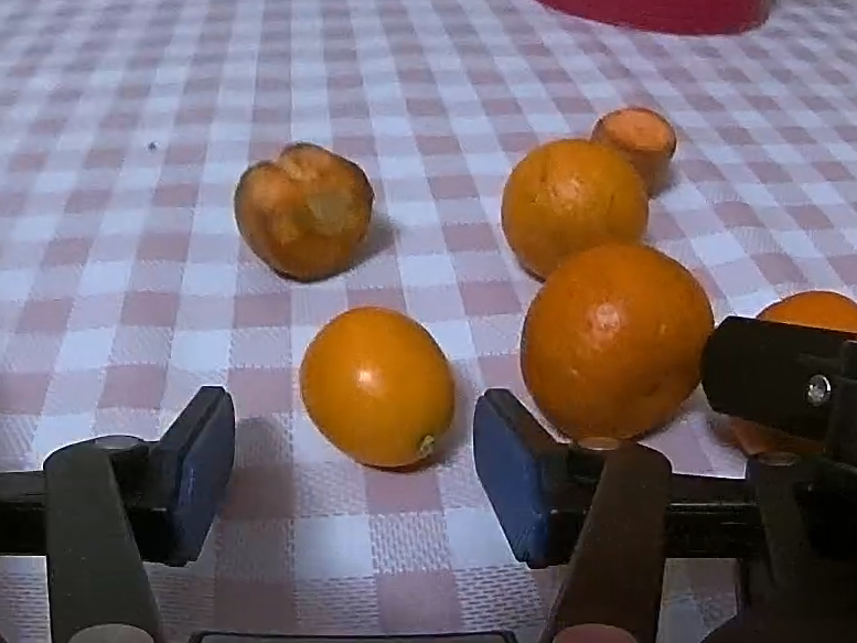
Measured side to side, is the brown fruit at [301, 205] larger than 70mm?
no
Camera-to-smooth orange citrus fruit at [571, 195] range (millimetres)? No need to be exact.
approx. 199mm
